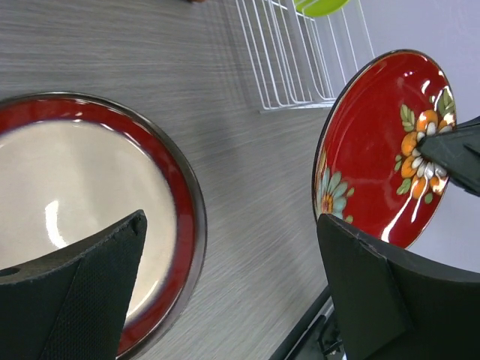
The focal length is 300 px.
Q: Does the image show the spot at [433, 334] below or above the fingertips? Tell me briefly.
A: In the image, the spot at [433, 334] is below the fingertips.
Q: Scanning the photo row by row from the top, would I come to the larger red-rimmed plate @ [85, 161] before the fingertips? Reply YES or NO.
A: YES.
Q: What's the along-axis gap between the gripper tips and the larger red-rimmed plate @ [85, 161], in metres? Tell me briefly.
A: 0.083 m forward.
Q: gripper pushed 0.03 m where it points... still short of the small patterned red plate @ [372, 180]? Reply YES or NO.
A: YES
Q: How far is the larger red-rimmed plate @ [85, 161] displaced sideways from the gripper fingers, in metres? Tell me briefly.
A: Should be 0.121 m to the left.
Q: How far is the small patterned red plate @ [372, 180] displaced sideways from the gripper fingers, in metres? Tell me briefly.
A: Roughly 0.104 m to the right.
